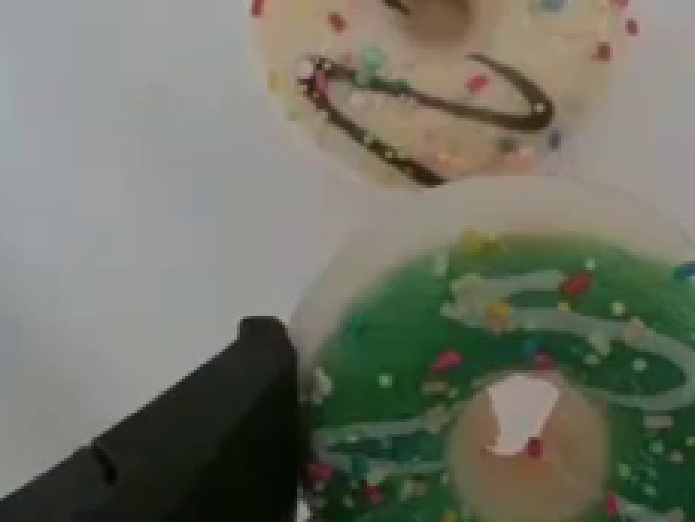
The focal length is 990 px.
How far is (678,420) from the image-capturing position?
87 millimetres

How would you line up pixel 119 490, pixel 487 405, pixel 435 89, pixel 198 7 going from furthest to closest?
pixel 198 7, pixel 435 89, pixel 487 405, pixel 119 490

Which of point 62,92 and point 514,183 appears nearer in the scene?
point 514,183

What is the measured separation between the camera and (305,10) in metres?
0.118

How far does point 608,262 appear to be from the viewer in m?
0.084

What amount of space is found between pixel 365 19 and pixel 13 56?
0.182 feet

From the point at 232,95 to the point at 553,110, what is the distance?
0.047m

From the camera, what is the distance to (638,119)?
0.129m

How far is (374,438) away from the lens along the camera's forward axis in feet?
0.296

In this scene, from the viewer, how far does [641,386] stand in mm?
86

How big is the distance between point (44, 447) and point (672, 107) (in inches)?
3.86

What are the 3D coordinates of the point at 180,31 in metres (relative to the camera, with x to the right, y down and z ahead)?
(-0.023, -0.032, 0.139)

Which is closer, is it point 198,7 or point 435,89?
point 435,89

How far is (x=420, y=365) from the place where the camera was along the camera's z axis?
0.285 ft

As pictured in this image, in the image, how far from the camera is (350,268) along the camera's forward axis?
9.1 cm

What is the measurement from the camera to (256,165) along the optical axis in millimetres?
139

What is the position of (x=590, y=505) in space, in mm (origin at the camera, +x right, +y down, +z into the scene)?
(23, 23, 93)

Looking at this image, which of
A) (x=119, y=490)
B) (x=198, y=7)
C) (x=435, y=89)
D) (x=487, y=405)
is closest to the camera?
(x=119, y=490)

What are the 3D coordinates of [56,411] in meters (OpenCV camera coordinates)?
(-0.041, 0.021, 0.144)

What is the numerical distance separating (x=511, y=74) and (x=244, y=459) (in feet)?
0.187

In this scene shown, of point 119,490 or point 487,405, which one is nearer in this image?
point 119,490
